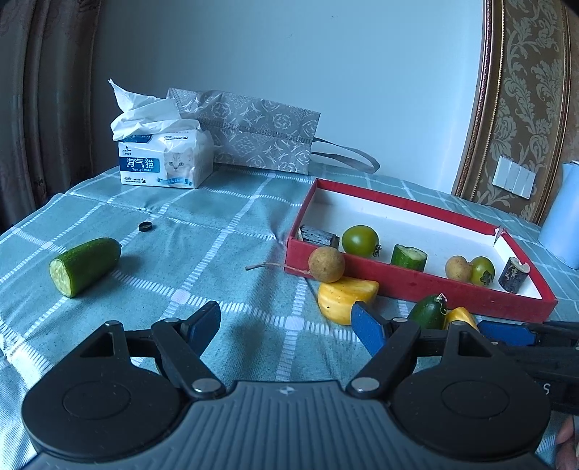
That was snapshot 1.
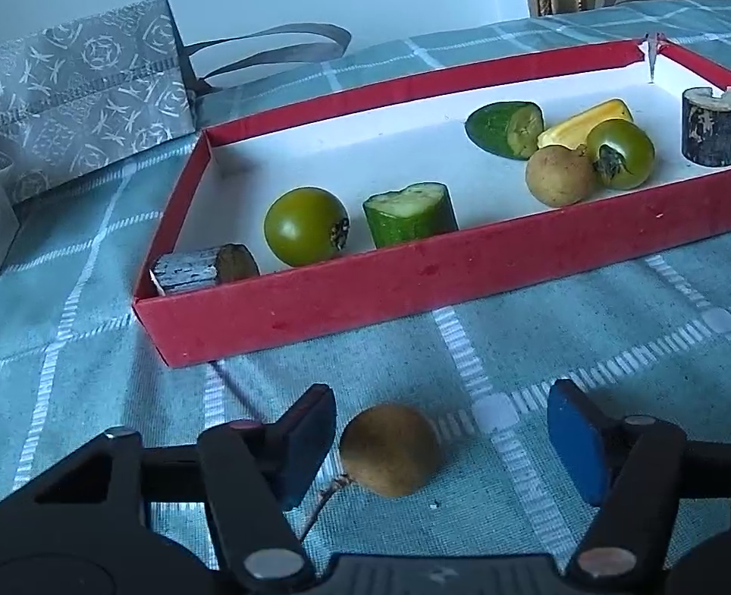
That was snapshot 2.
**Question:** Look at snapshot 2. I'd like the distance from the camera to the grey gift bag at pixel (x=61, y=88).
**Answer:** ~38.8 cm

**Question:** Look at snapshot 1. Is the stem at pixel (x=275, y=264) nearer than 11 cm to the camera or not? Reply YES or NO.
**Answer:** NO

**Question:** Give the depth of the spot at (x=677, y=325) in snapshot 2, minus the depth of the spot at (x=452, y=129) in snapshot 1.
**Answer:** -45.9 cm

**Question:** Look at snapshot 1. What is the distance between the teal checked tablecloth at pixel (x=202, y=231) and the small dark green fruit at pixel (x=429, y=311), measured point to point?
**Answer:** ~22.0 cm

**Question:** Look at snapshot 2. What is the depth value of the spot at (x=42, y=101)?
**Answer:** ~38.6 cm

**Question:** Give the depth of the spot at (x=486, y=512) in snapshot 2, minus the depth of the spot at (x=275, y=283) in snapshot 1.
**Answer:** -7.6 cm

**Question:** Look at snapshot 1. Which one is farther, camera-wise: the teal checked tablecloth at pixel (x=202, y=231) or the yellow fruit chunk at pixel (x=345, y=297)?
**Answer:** The teal checked tablecloth

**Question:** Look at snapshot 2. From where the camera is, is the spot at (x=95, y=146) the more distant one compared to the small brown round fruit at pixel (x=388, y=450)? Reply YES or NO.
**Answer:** YES

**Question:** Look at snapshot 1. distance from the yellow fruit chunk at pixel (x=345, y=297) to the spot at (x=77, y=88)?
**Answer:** ~105.4 cm

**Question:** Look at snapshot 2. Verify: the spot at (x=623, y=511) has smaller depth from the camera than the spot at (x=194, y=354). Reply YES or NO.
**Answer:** YES

